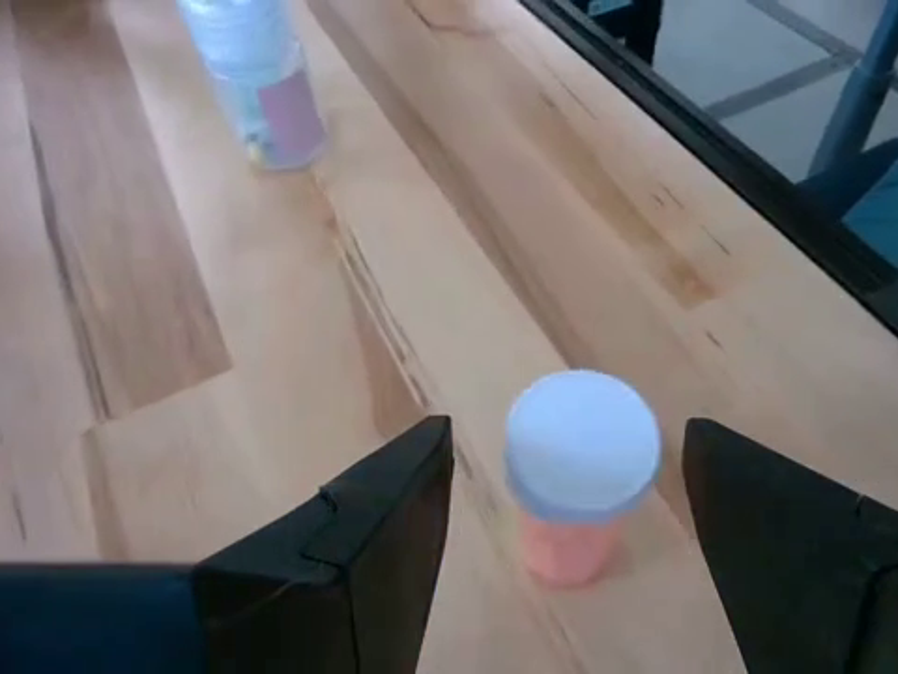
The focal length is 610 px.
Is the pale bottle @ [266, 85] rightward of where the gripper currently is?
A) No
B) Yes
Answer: A
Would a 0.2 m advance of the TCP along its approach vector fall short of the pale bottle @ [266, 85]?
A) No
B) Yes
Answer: A
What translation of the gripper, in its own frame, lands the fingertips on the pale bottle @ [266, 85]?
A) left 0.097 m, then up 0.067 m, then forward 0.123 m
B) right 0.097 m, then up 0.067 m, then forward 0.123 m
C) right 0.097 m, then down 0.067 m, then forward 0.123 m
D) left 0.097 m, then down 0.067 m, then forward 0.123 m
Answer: A
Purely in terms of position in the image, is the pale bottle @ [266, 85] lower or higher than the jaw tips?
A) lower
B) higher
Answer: B
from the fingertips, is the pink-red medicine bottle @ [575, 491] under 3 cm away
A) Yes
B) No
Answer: A
